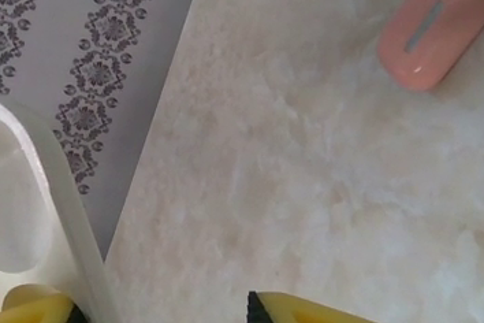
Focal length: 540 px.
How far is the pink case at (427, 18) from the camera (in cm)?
26.7
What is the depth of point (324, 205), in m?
0.316
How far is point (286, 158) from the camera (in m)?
0.366
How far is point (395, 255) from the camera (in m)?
0.257
